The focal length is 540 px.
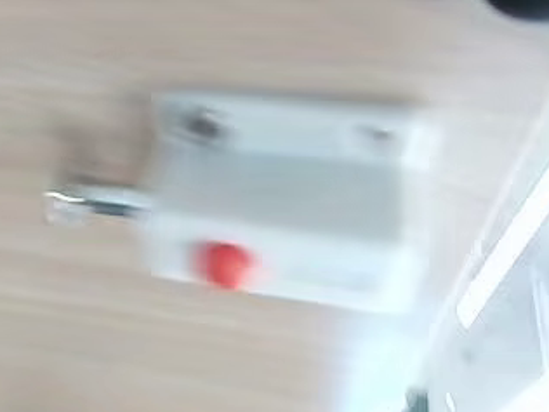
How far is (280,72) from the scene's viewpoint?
9.9 cm

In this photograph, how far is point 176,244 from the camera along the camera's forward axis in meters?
0.112

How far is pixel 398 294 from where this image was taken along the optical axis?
4.25 inches

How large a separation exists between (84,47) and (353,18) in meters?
0.052

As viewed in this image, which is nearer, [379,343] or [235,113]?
[235,113]

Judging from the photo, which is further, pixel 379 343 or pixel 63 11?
pixel 379 343

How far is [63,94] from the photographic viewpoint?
0.367ft

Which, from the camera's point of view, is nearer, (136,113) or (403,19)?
(403,19)

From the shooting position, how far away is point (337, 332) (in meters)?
0.180

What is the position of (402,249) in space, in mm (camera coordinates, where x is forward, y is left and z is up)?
(101, -23, -7)

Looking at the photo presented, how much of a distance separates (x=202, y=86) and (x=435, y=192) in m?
0.055

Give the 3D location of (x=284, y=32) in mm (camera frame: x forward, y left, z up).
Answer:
(94, -2, 31)

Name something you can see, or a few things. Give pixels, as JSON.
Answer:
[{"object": "white latch", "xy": [284, 192]}]

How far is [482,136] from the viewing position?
0.105 meters

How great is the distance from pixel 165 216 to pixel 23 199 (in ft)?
0.181

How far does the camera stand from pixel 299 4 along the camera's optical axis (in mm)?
89

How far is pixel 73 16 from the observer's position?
0.095 metres

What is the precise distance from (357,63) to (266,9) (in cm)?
1.9
